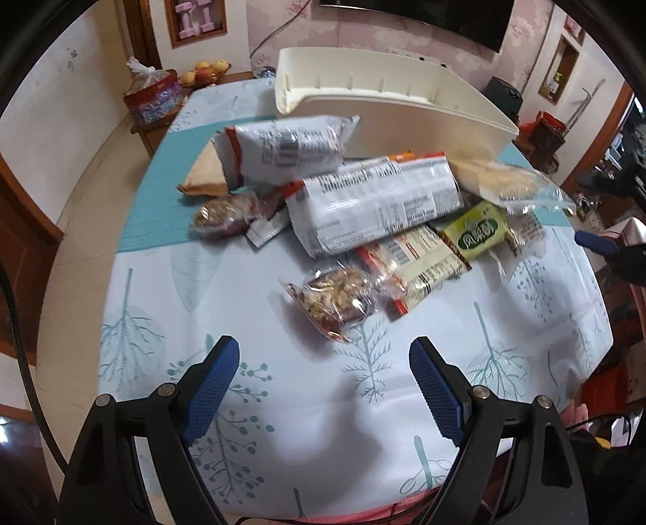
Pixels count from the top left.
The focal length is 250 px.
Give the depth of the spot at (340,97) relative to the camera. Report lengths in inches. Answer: 7.5 inches
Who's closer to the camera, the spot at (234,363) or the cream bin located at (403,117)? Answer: the spot at (234,363)
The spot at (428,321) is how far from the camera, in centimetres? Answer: 18.6 centimetres
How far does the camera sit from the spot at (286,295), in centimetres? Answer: 19.3 centimetres
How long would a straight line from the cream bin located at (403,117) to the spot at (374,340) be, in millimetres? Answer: 220 millimetres
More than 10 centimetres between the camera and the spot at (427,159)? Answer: yes
